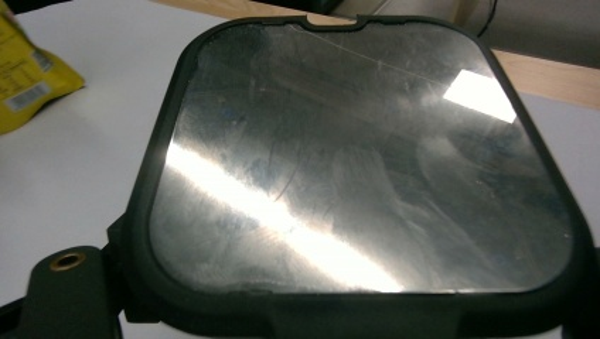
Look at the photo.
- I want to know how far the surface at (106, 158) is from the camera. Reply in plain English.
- Estimated at 23.8cm.
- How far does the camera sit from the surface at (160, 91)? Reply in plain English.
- About 28.6cm from the camera.
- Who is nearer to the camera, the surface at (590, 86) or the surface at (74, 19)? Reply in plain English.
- I'd say the surface at (590, 86).
